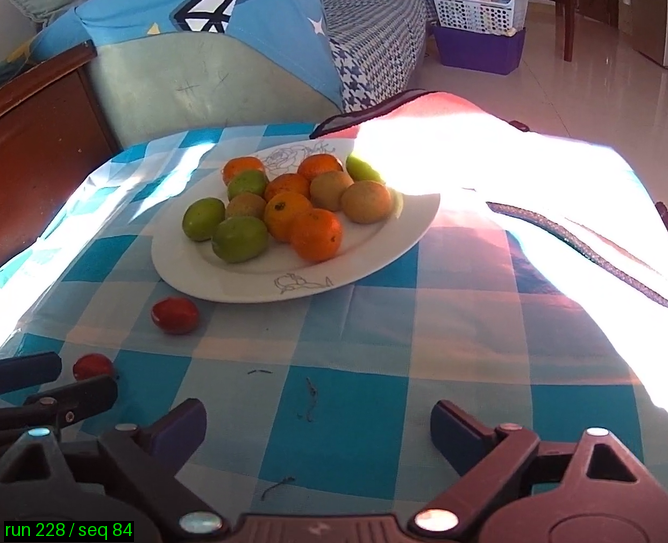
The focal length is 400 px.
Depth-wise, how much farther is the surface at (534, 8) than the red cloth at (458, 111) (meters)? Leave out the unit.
2.577
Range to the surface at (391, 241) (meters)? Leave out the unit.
0.227
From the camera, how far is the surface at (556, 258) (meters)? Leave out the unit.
0.219
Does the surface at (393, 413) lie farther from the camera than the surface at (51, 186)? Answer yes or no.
No.
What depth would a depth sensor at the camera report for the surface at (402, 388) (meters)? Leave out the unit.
0.171
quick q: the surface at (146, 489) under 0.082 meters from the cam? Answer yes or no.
Yes.
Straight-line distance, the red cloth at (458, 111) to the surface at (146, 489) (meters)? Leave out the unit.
0.347
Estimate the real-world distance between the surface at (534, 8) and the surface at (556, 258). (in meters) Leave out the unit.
4.139
